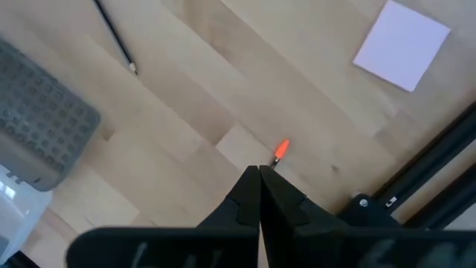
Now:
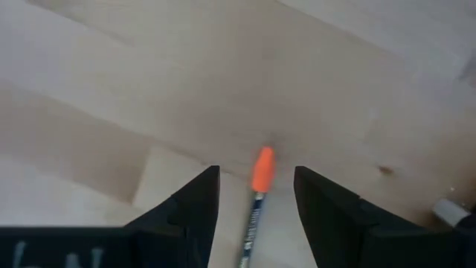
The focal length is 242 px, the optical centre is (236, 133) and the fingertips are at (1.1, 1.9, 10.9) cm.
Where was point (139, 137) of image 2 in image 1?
[231, 115]
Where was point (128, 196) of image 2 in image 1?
[213, 141]
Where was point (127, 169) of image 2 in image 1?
[216, 127]
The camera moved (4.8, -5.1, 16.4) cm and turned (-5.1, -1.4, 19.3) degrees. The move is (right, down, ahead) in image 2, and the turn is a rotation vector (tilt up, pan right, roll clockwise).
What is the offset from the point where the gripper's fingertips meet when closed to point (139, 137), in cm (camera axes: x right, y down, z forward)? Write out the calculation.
In image 1: (231, 115)
Lens distortion: small
Corrected for the turn = (231, 115) rotated by (5.1, 1.4, -19.3) degrees = (227, 95)
Shift in x = 227 − 139 = 88 px
Pixels from centre = 227 − 236 = -9 px
Depth = (focal length × move right − pixels from centre × move ahead) / shift = (242 × 4.8 − (-9) × 16.4) / 88 = (1161.6 − (-147.6)) / 88 = 1309.2 / 88 = 14.9 cm
Right of the camera = (x − centre x) × depth / focal length = (139 − 236) × 14.9 / 242 = -6.0 cm
Down from the camera = (y − centre y) × depth / focal length = (137 − 133) × 14.9 / 242 = 0.2 cm
From the fingertips = (right, down, depth) − fingertips = (-6.0, 0.2, 14.9) − (1.1, 1.9, 10.9) = (-7.1, -1.7, 4.0) cm
Between the fingers? no
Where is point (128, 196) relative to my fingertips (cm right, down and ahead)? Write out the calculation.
In image 1: (213, 141)
Lens distortion: small
Corrected for the turn = (213, 141) rotated by (5.1, 1.4, -19.3) degrees = (219, 126)
Shift in x = 219 − 128 = 91 px
Pixels from centre = 219 − 236 = -17 px
Depth = (focal length × move right − pixels from centre × move ahead) / shift = (242 × 4.8 − (-17) × 16.4) / 91 = (1161.6 − (-278.8)) / 91 = 1440.4 / 91 = 15.8 cm
Right of the camera = (x − centre x) × depth / focal length = (128 − 236) × 15.8 / 242 = -7.1 cm
Down from the camera = (y − centre y) × depth / focal length = (196 − 133) × 15.8 / 242 = 4.1 cm
From the fingertips = (right, down, depth) − fingertips = (-7.1, 4.1, 15.8) − (1.1, 1.9, 10.9) = (-8.2, 2.2, 4.9) cm
Between the fingers? no
